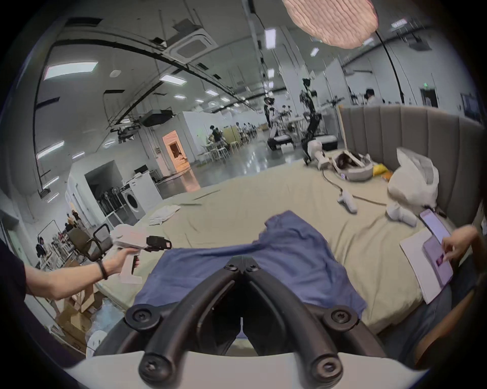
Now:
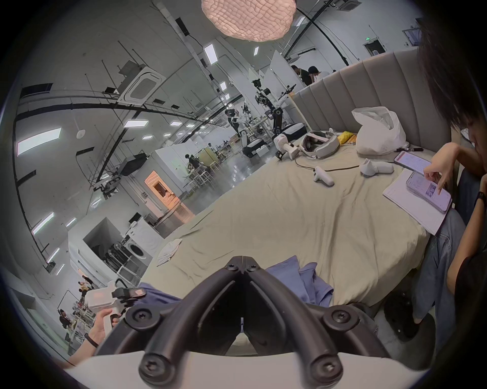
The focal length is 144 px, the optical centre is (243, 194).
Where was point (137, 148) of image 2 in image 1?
[166, 103]
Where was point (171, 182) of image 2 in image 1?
[188, 147]
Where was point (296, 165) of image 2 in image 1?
[323, 178]
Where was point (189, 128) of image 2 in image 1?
[223, 102]
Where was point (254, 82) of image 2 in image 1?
[304, 80]
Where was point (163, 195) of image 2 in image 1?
[175, 156]
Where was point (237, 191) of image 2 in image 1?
[253, 181]
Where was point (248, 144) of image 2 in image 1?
[275, 137]
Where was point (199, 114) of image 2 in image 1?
[237, 92]
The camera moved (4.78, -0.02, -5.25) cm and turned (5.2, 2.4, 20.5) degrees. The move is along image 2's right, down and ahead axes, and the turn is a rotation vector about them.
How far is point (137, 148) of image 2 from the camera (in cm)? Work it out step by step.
In image 1: (166, 103)
Lens distortion: too large to triangulate
Estimated depth: about 663.2 cm
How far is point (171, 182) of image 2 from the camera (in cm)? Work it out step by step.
In image 1: (188, 147)
Lens distortion: too large to triangulate
Estimated depth: about 725.7 cm
